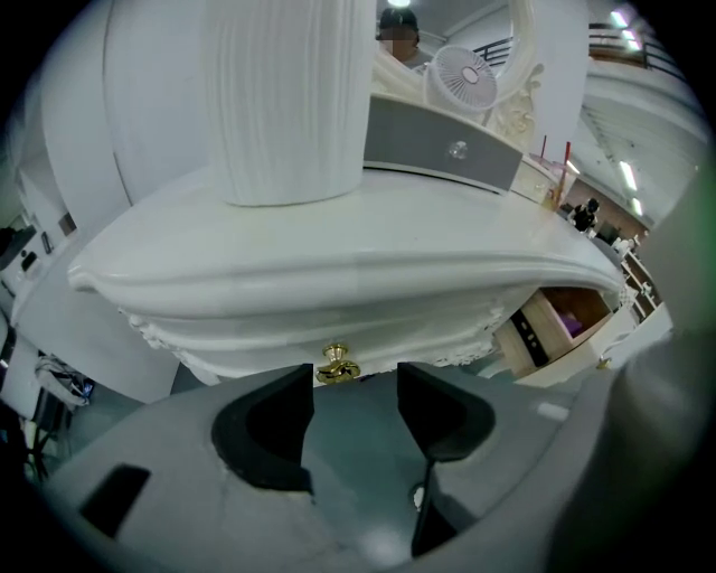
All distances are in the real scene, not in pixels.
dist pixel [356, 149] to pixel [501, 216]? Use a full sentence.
The segment joining pixel [356, 149] and pixel [501, 216] has a length of 5.2 inches.

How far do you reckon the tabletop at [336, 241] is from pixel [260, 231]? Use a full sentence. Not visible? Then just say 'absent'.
The distance separating the tabletop at [336, 241] and pixel [260, 231] is roughly 1.3 inches.

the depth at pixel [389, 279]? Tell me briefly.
Pixel [389, 279] lies at roughly 2.4 inches from the camera.

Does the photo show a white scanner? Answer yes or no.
no

